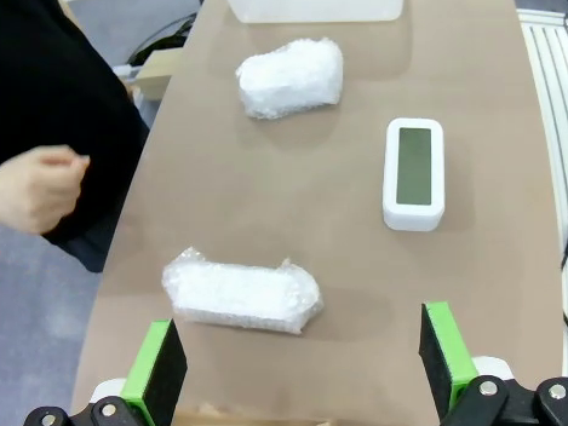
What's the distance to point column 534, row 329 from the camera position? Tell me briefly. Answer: Looks like 0.434 m.
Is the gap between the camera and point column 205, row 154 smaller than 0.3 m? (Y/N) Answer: N
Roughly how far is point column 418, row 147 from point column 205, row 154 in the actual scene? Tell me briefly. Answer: roughly 0.303 m
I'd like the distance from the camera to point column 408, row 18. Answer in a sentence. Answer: Point column 408, row 18 sits about 0.674 m away.
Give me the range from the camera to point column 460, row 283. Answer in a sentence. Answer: The camera is 0.478 m from point column 460, row 283.
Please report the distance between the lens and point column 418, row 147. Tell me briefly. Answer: Somewhere near 0.514 m.
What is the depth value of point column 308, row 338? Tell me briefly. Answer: 0.489 m.
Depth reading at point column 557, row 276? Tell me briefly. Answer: Estimated at 0.452 m.
